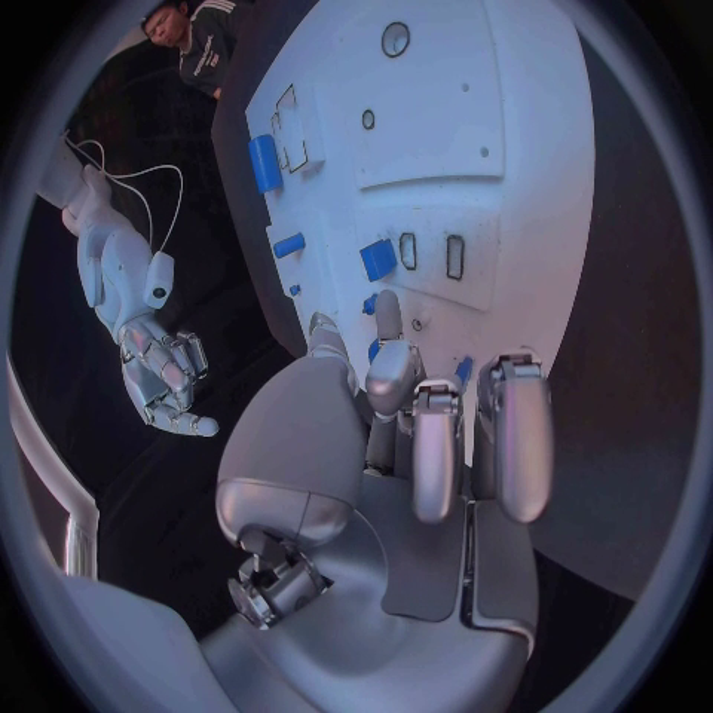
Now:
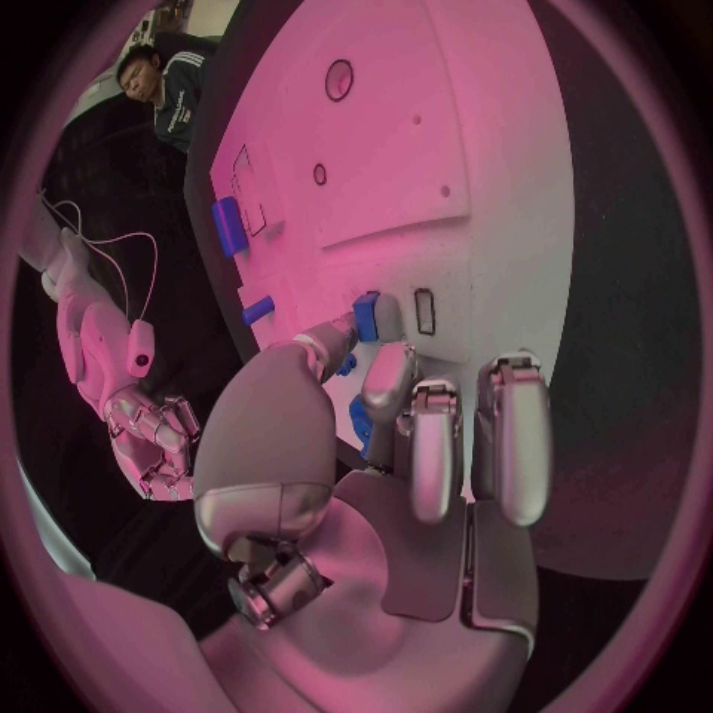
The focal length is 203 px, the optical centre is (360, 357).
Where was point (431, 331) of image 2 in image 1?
[458, 276]
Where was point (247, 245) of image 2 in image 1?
[281, 183]
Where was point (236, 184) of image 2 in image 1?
[278, 123]
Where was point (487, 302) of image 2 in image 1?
[512, 258]
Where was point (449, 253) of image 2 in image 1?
[482, 207]
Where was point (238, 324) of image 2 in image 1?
[261, 263]
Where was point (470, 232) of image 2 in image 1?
[502, 192]
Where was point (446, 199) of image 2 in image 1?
[484, 159]
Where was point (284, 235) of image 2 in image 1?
[322, 174]
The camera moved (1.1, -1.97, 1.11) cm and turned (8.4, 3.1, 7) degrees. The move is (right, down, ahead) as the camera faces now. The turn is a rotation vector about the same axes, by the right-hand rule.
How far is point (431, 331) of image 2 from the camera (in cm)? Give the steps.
In image 1: (458, 276)
Lens distortion: too large to triangulate
Depth by eye ≈ 12.4 cm
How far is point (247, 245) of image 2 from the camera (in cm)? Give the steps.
In image 1: (281, 183)
Lens distortion: too large to triangulate
Depth by eye ≈ 21.9 cm
